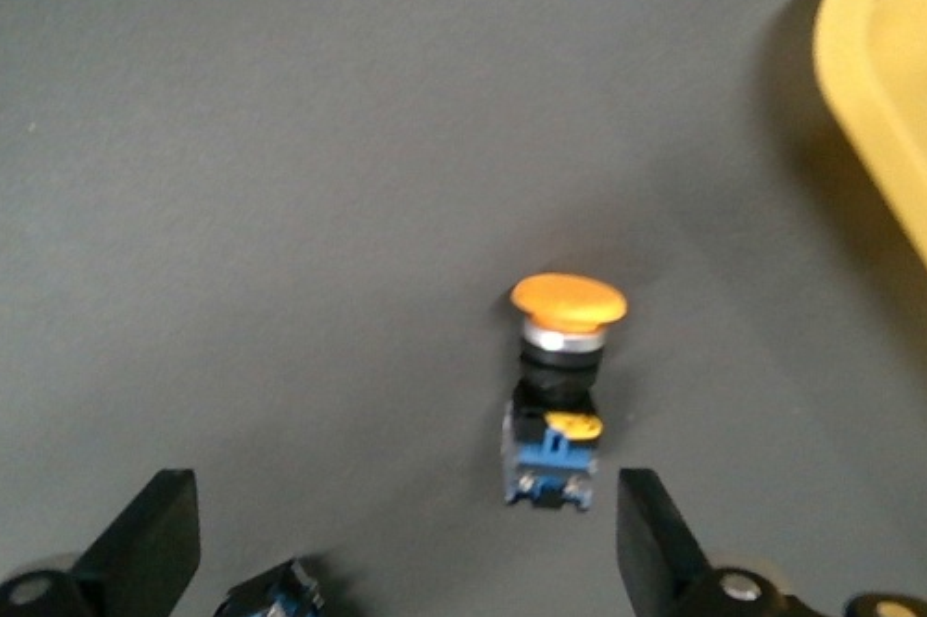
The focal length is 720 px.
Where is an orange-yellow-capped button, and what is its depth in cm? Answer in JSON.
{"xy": [560, 302], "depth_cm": 24.5}
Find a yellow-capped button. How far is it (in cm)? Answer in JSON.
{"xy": [577, 425], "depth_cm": 24.4}
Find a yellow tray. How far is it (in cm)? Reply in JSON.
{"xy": [924, 15], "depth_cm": 24.1}
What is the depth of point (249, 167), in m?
0.264
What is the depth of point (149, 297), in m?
0.277
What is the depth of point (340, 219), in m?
0.268
